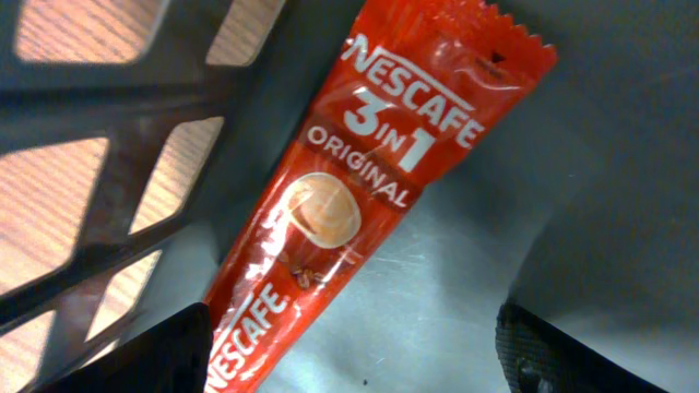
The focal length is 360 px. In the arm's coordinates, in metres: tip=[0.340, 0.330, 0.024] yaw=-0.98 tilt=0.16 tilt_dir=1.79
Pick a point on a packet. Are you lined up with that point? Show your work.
Packet: at (440, 64)
Going straight down, the gripper lands at: (353, 302)
Offset right in the image ≈ 0.017 m
Offset up in the image ≈ 0.065 m
Image right, in the arm's axes = (cos(yaw), sin(yaw)) = (cos(-0.98), sin(-0.98)) = (0.557, -0.830)
Image up, in the arm's axes = (-sin(yaw), cos(yaw)) = (0.830, 0.557)
Move = offset right * image right + offset up * image up = 0.017 * (0.557, -0.830) + 0.065 * (0.830, 0.557) = (0.063, 0.022) m
Goal = tip + move = (0.340, 0.330) + (0.063, 0.022) = (0.403, 0.352) m
Distance to move = sqrt(0.063^2 + 0.022^2) = 0.067 m
Lined up (within 0.02 m)? 0.067 >= 0.02, so no
